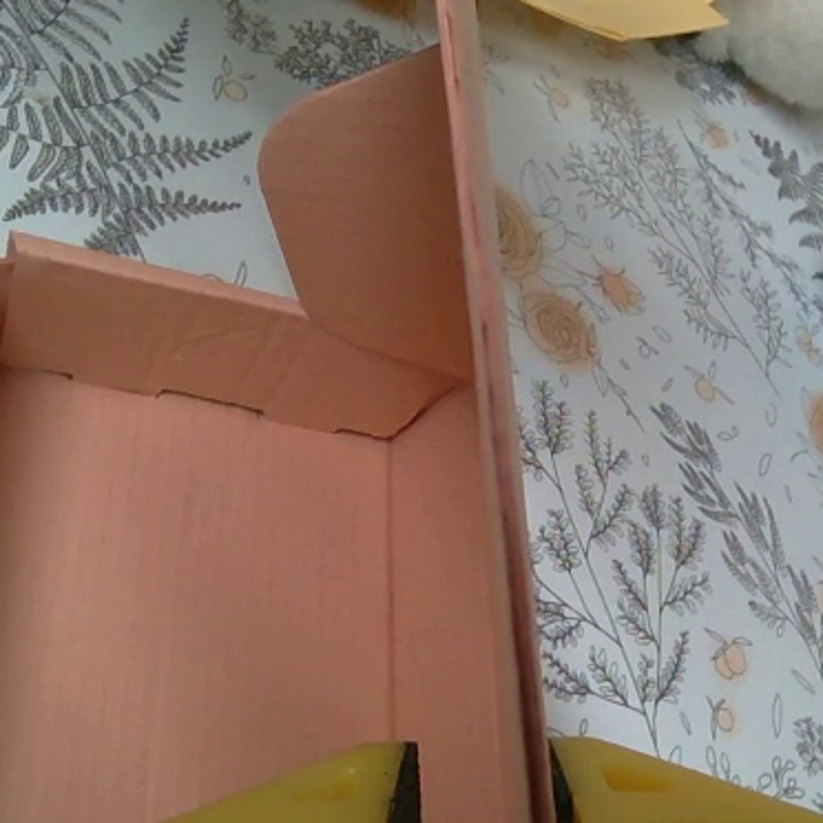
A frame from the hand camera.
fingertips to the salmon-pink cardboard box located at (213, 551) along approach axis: 10.0 centimeters
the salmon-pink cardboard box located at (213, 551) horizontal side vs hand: Left
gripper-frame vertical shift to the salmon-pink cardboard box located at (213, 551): 3.3 centimeters down
